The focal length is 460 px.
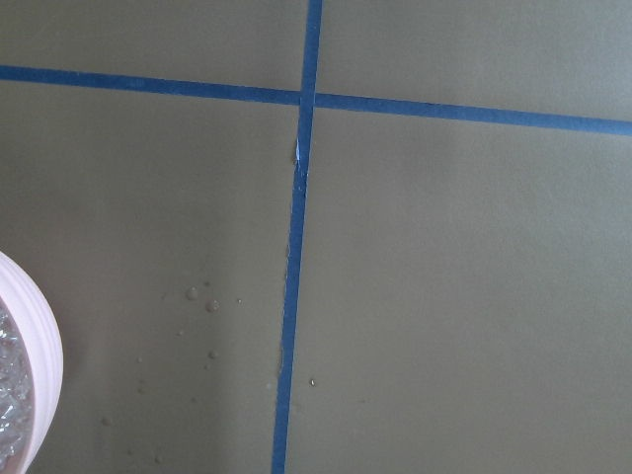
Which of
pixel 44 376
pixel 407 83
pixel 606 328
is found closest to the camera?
pixel 44 376

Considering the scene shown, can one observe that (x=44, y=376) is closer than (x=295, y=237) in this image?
Yes

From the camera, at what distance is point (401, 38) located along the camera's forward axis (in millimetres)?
329

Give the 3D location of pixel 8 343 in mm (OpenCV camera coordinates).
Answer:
(-198, 69, 291)

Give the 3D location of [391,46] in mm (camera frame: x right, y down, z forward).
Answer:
(54, -136, 329)

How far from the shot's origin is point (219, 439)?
0.345 m

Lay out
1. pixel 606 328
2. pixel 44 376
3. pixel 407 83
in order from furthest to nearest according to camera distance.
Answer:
pixel 606 328 > pixel 407 83 > pixel 44 376

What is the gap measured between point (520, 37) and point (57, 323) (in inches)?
15.67

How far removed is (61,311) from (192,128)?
6.45 inches

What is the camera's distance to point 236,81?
32.7 cm

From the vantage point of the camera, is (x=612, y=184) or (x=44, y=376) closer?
(x=44, y=376)

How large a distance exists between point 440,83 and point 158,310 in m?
0.266

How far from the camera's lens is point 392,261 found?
34.1 cm

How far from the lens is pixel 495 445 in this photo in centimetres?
35.6

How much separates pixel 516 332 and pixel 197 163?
272mm

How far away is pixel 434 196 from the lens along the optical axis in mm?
339

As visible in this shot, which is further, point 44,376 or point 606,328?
point 606,328

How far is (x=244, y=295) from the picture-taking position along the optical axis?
0.338 metres

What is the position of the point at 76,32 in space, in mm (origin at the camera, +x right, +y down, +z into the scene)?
(-169, -143, 319)

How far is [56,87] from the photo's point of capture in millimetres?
321

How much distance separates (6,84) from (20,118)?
0.026 metres

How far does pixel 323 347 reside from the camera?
34.4 centimetres

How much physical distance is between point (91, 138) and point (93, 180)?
0.096ft
